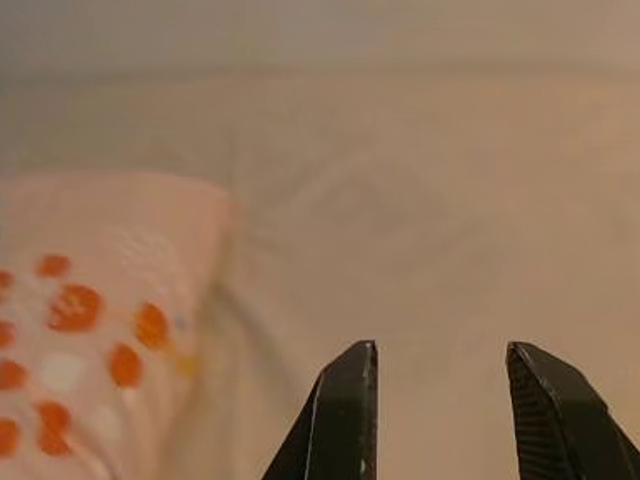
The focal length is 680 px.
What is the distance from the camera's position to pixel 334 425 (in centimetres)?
8.3

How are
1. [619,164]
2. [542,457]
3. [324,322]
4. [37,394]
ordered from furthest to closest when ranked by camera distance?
[619,164] → [324,322] → [37,394] → [542,457]

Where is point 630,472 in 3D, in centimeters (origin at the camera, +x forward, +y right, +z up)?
(7.3, 3.6, -2.7)

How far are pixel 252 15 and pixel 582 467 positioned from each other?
863 millimetres

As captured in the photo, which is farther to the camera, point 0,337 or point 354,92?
point 354,92

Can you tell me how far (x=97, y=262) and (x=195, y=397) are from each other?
0.398 ft

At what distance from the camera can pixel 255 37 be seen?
2.920ft

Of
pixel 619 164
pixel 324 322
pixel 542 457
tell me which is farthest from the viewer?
pixel 619 164

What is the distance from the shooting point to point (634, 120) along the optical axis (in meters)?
0.808

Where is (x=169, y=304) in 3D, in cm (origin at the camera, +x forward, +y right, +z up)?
(50.2, -10.8, -4.8)

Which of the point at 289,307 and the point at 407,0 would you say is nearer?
the point at 289,307

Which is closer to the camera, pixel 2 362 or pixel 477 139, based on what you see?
pixel 2 362

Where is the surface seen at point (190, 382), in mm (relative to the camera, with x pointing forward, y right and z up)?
(513, -96, -107)

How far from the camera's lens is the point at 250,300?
595 mm

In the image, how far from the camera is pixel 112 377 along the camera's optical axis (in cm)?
42.9

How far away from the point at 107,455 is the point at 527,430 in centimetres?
35.1

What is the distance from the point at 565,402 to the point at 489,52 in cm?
87.6

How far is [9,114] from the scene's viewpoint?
87.8 centimetres

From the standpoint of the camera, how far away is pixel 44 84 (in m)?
0.921

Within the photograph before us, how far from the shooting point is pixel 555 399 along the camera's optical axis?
8.4 centimetres

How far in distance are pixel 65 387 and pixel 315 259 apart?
0.281m

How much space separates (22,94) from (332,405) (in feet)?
3.035

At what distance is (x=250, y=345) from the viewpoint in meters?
0.556
